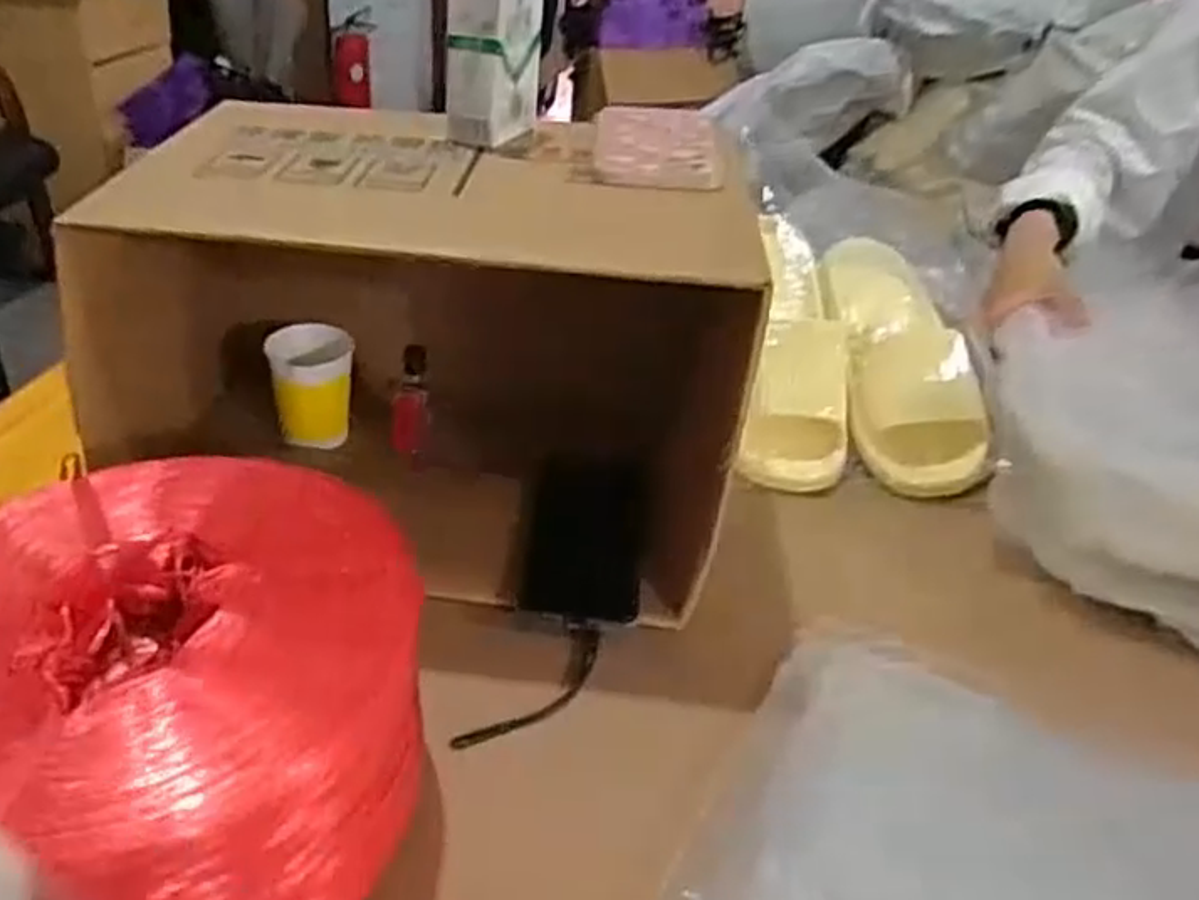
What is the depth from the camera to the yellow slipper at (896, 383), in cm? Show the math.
Edge pixels: (883, 243), (934, 498)
Physical size across the line of sight ≈ 21.1 cm
Size in the image = sqrt((934 - 883)^2 + (498 - 243)^2) = 260 px
Focal length ≈ 1050 px
Depth = focal length * physical size / size in the image = 1050 * 21.1 / 260 = 85.2 cm
